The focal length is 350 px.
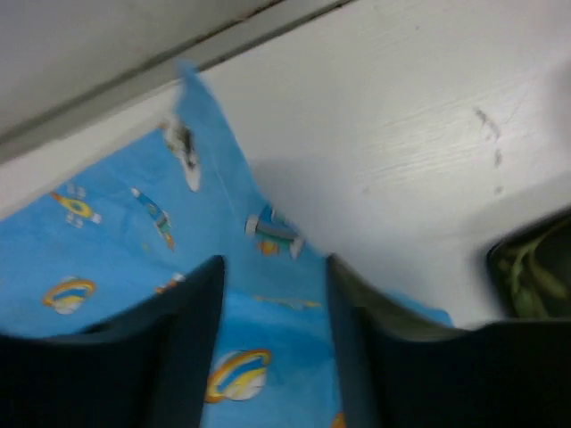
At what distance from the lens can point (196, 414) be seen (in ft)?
0.334

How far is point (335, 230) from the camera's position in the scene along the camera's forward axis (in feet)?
0.927

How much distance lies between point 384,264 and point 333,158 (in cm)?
9.2

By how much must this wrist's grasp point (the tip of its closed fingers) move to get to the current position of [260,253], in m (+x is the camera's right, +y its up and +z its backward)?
(-0.017, -0.013, -0.155)

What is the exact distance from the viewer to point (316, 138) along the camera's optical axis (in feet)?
0.934

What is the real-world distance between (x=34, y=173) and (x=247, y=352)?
31.7 cm

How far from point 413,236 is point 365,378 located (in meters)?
0.204

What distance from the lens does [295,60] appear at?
28.8 centimetres

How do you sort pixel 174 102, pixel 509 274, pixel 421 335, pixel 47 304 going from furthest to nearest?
pixel 47 304
pixel 174 102
pixel 509 274
pixel 421 335

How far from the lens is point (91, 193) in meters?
0.366

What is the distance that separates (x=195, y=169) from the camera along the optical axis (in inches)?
12.78

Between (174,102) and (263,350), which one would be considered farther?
(174,102)

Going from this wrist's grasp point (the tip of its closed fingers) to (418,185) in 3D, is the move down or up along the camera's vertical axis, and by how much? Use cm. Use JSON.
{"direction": "up", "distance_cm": 4.2}

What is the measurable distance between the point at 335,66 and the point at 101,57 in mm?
214

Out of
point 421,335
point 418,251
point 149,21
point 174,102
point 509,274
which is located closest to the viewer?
point 421,335

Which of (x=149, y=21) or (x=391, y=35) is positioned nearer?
(x=391, y=35)

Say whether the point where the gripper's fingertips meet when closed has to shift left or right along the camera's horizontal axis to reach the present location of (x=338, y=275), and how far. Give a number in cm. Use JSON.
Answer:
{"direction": "right", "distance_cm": 2.2}

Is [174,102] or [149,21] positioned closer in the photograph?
[149,21]

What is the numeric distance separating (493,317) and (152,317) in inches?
9.73

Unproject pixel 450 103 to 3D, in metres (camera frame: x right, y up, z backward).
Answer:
(0.117, 0.081, -0.251)

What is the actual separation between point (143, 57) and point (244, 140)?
0.445 ft

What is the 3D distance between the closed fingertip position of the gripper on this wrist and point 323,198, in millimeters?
144

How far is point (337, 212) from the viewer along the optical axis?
28.1 centimetres

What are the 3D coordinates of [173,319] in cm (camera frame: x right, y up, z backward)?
(-2.7, -2.4, -8.3)

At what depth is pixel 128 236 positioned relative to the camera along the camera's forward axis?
0.354 meters

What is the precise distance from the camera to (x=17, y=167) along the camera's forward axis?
406 millimetres

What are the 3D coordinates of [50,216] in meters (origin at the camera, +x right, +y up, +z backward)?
(-0.263, 0.000, -0.388)
